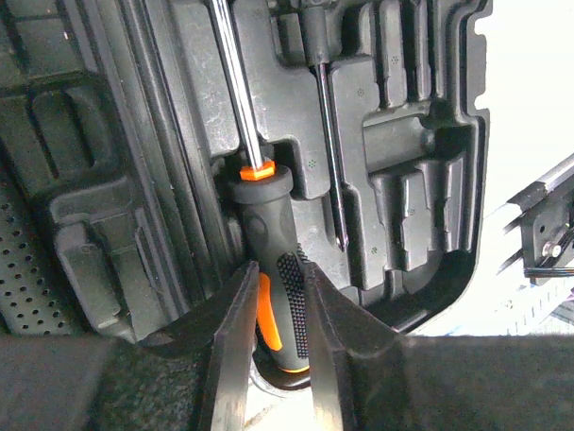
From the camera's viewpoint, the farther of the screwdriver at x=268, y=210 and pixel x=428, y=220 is pixel x=428, y=220.
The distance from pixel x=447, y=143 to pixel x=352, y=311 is 135 mm.
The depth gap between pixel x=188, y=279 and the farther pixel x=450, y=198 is 58 mm.
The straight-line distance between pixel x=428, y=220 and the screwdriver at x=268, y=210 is 94 mm.
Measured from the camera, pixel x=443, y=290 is 209 mm away.
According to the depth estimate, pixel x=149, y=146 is 113 mm from the camera.
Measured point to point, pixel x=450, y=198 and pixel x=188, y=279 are 138 mm apart.
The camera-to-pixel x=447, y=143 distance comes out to 192 mm.
